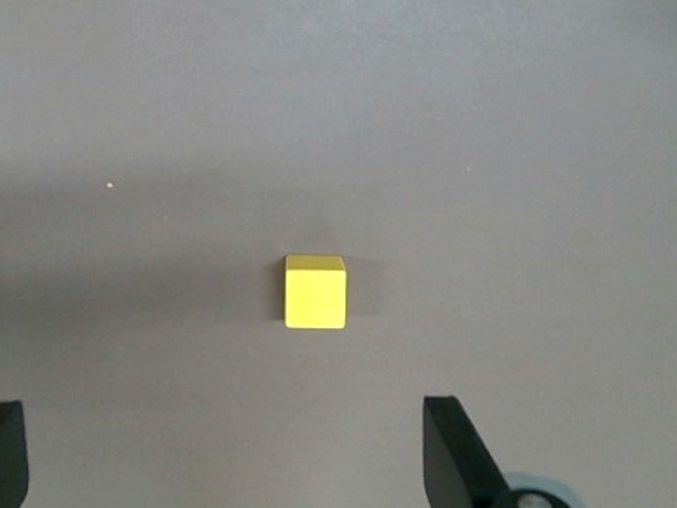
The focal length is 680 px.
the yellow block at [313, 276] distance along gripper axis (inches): 15.1
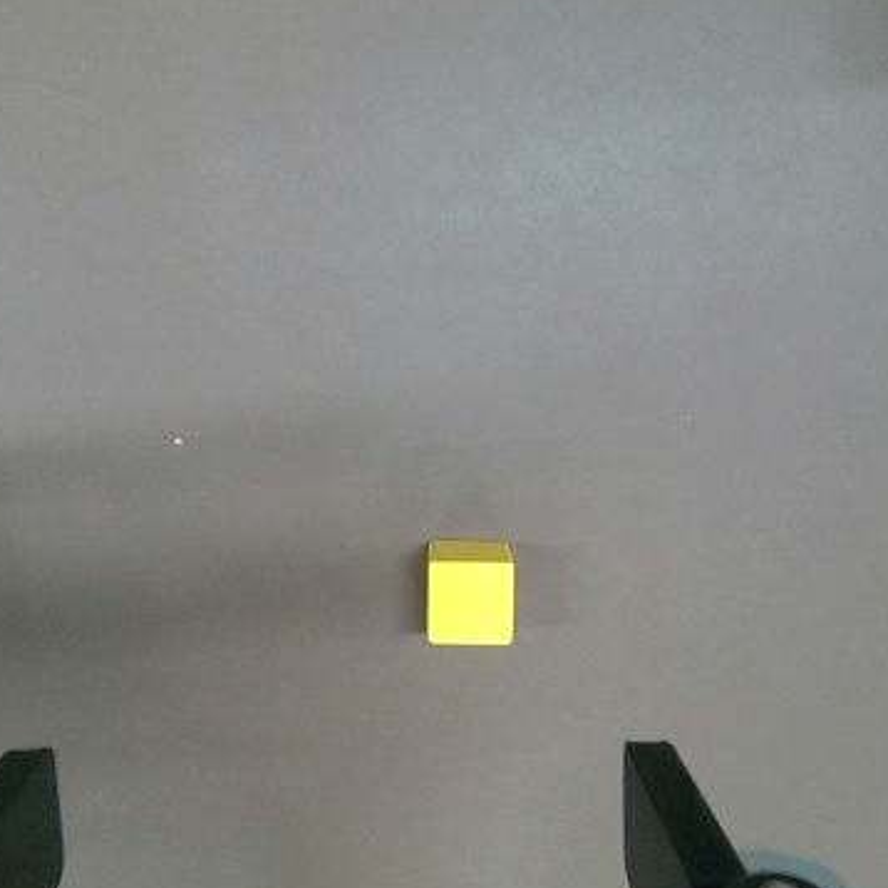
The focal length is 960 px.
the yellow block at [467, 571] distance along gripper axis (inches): 15.1
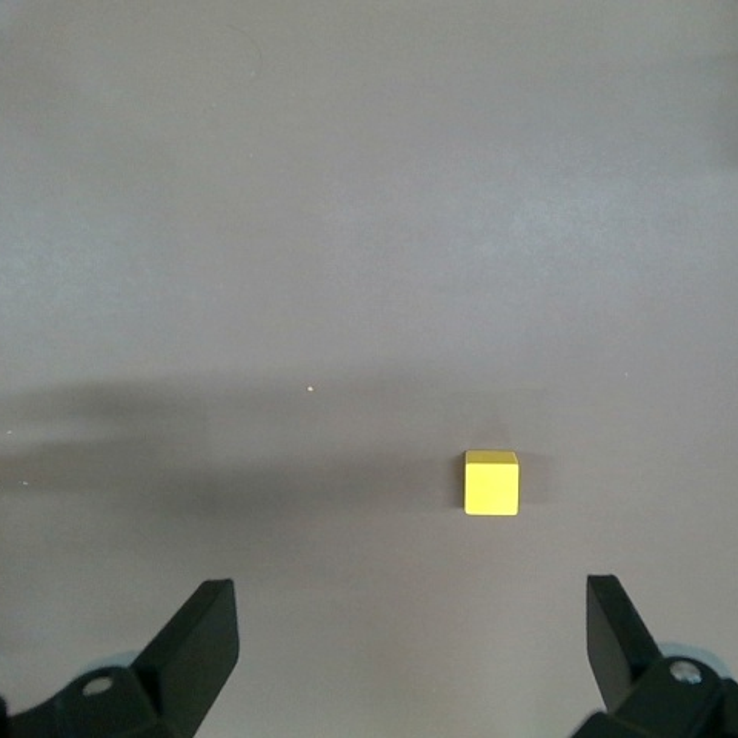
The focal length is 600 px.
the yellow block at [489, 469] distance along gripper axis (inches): 15.1
